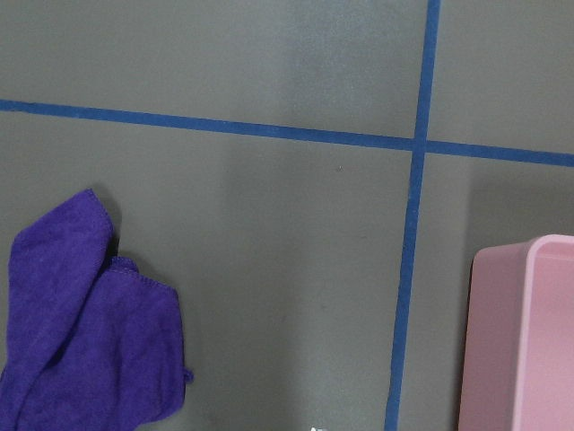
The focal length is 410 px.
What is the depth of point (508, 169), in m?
0.331
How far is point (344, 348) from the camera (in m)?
0.332
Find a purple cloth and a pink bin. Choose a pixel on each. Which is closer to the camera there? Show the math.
Purple cloth: at (94, 338), depth: about 29.4 cm
Pink bin: at (518, 355), depth: about 22.8 cm
Compare the depths: 22.8 < 29.4
Closer: pink bin
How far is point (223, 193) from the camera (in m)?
0.344
